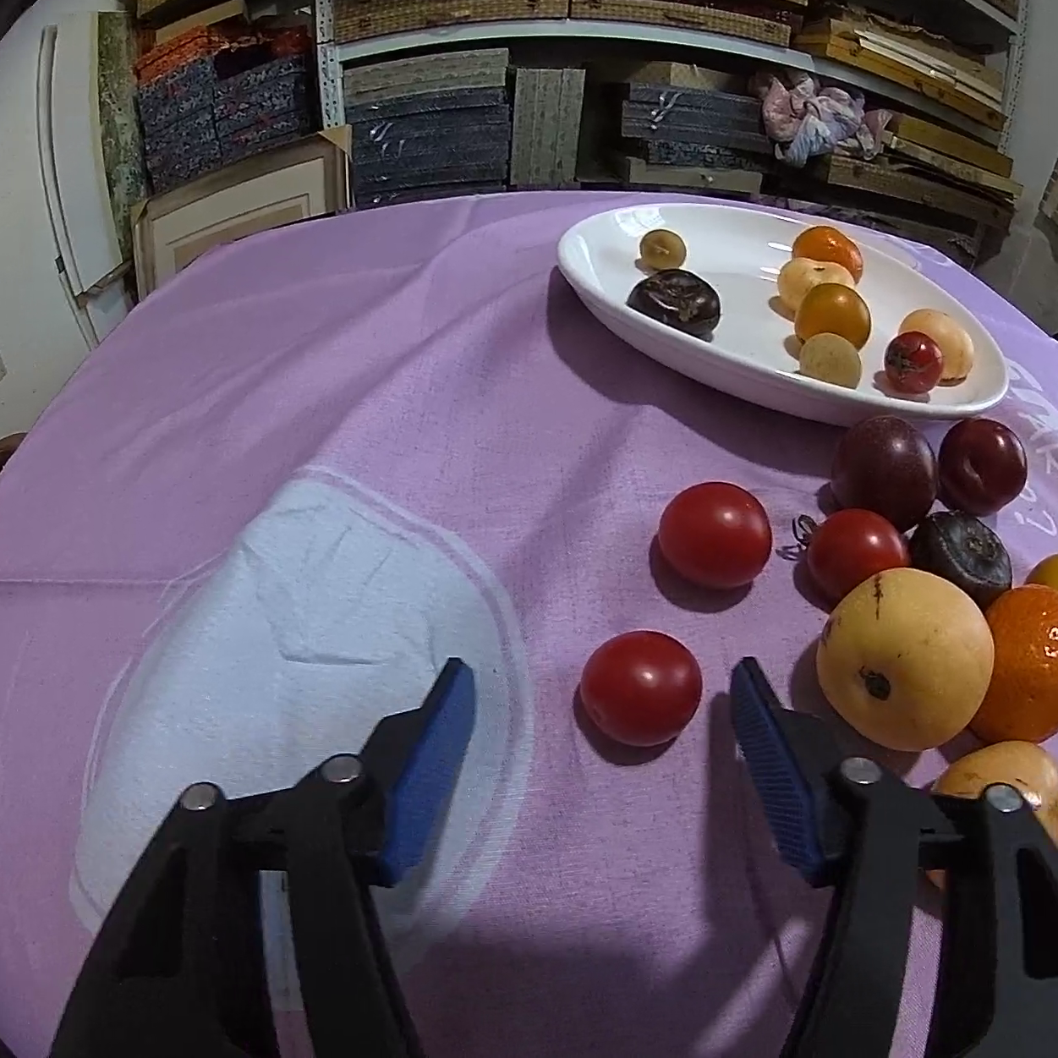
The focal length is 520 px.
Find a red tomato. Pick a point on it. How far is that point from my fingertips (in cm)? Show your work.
Where the fingertips would meet: pixel (602, 670), depth ≈ 13.1 cm
Red tomato: pixel (642, 687), depth ≈ 10.9 cm
Ahead = object depth − fingertip depth = 10.9 − 13.1 = -2.2 cm
Right of the fingertips ≈ 0.9 cm
Down from the fingertips ≈ -0.2 cm
Total distance = √(ahead² + right² + down²) = √((-2.2)² + 0.9² + (-0.2)²) = 2.4 cm
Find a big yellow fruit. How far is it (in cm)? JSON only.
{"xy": [906, 658], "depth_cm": 10.0}
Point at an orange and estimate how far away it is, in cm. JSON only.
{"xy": [1036, 665], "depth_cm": 9.6}
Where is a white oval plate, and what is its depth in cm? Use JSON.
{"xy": [736, 238], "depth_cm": 32.2}
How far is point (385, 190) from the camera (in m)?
0.997
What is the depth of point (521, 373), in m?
0.220
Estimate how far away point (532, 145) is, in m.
0.998
